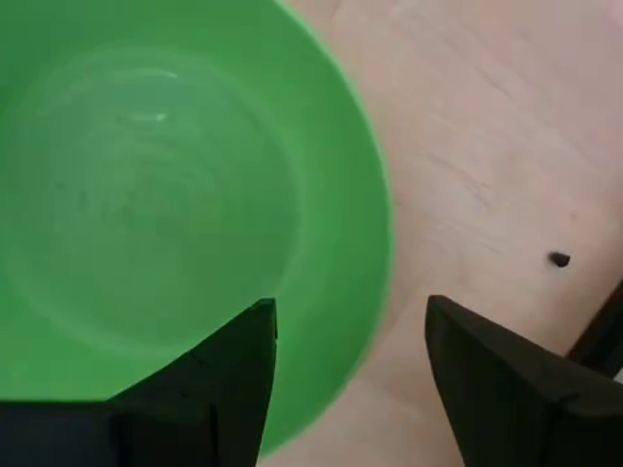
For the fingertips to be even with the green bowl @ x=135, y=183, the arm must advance 0.029 m.
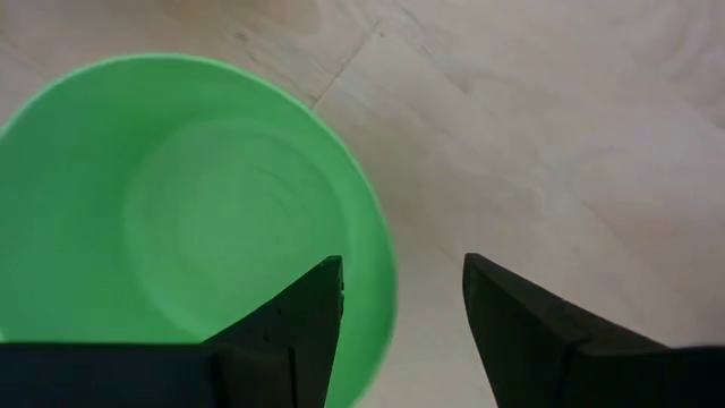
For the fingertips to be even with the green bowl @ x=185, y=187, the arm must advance 0.034 m.
